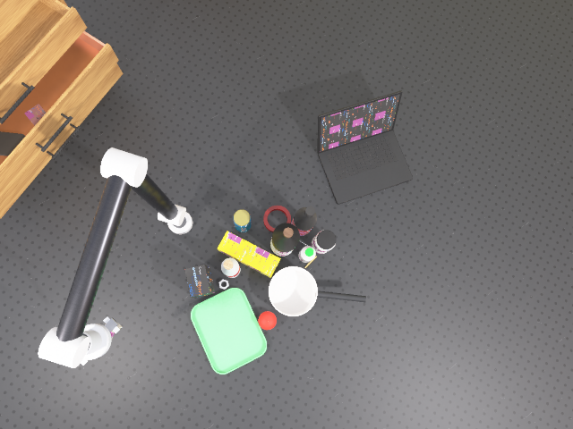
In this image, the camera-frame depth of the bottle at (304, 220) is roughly 4.4 feet.
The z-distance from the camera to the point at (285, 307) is 4.9 feet.
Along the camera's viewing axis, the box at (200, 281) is 4.4 feet out.
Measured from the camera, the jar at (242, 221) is 4.6 feet away.
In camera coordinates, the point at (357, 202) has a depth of 5.2 feet.
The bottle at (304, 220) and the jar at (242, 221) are 0.7 feet apart.
